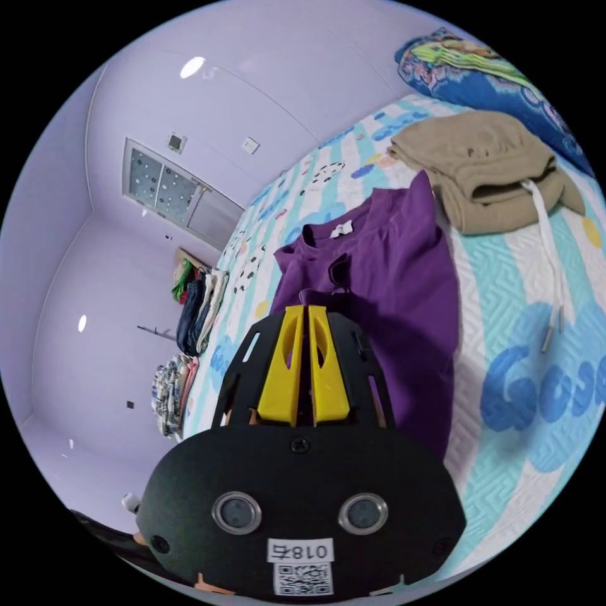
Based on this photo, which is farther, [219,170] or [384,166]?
[219,170]

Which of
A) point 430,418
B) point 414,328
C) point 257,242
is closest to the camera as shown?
point 430,418

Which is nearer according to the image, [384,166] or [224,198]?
[384,166]

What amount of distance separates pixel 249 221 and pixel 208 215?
97.3cm

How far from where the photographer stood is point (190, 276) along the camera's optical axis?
88.33 inches

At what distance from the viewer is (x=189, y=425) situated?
1.673 feet

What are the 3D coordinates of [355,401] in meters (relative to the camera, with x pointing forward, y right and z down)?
(0.062, 0.019, 0.036)

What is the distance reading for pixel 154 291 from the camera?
218.7cm

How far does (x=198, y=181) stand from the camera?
3.899 feet

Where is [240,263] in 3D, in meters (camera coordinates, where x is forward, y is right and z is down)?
(0.761, -0.296, -0.205)

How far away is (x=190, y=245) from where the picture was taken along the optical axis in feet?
6.924

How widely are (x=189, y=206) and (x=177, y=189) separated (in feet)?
0.790

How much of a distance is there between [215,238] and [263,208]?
133.9cm

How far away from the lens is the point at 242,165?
1.052 m

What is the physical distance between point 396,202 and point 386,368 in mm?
272

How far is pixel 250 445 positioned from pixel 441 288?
227 millimetres

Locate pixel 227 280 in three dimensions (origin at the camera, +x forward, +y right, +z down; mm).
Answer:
(799, -377, -135)

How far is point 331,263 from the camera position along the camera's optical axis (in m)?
0.301

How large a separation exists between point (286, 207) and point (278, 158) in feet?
2.382

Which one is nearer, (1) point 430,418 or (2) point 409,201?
(1) point 430,418

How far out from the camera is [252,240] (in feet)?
2.578

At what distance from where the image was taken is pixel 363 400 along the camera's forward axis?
0.062 meters

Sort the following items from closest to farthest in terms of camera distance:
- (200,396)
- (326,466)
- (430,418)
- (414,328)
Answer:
(326,466) → (430,418) → (414,328) → (200,396)
